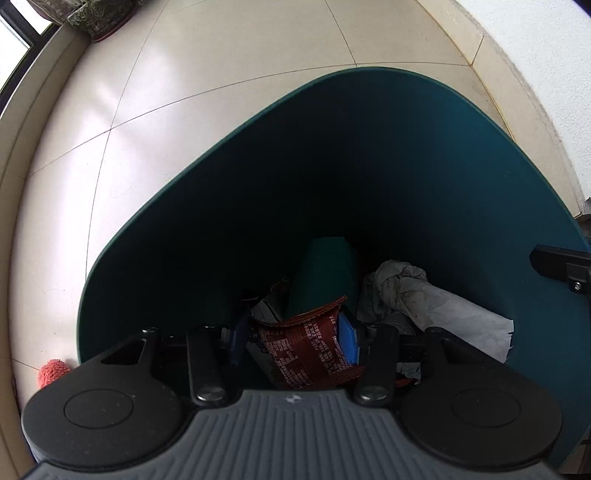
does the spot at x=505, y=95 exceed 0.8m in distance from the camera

no

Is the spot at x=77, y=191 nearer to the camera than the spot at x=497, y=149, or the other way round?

the spot at x=497, y=149

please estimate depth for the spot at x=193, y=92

0.552m

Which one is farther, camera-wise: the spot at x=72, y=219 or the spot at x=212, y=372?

the spot at x=72, y=219

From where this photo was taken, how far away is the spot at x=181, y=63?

0.600m

